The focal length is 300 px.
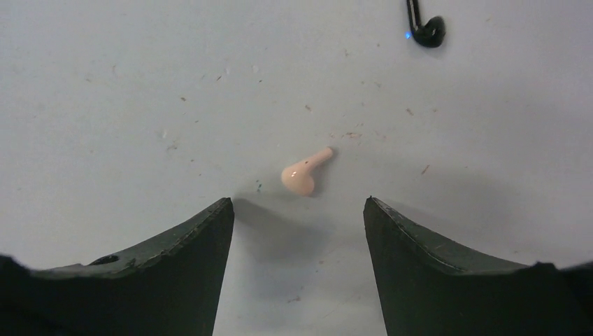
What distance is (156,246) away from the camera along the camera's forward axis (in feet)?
0.282

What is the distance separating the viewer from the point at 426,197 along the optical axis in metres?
0.188

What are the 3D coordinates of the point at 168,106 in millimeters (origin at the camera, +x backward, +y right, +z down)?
(-138, -60, -29)

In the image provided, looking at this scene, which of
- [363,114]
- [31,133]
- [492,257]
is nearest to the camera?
[492,257]

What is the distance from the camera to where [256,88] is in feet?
0.487

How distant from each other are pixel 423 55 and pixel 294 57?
78mm

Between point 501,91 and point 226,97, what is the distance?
6.84 inches

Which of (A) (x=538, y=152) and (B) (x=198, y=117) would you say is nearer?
(B) (x=198, y=117)

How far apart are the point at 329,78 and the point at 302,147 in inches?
1.54

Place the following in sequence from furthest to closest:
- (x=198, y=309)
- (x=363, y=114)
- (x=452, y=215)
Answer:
(x=452, y=215), (x=363, y=114), (x=198, y=309)

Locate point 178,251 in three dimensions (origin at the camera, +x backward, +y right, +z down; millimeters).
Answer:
(-83, -33, 23)

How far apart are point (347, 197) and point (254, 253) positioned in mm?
60

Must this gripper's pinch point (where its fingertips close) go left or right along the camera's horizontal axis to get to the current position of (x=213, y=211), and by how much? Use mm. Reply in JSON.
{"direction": "left", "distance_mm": 34}

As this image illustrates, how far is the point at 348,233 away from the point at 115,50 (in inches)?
5.82

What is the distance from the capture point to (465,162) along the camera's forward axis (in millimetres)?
193

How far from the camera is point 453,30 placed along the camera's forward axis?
176mm

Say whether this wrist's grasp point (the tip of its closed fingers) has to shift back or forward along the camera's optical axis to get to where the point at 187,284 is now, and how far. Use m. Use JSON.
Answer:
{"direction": "back", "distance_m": 0.060}

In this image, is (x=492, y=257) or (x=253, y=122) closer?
(x=492, y=257)

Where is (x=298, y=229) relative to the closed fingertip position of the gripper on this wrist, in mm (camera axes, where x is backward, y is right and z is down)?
(-17, 0, 16)

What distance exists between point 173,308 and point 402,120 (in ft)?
0.488

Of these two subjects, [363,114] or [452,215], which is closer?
[363,114]

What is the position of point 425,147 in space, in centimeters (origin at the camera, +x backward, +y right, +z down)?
(-18.2, 7.7, -1.3)

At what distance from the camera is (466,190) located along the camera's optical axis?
0.197m

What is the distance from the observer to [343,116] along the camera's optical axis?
164 mm

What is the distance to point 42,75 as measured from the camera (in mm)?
123

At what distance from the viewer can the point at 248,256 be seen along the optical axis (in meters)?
0.160

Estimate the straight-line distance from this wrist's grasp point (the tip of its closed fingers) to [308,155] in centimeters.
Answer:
2.8
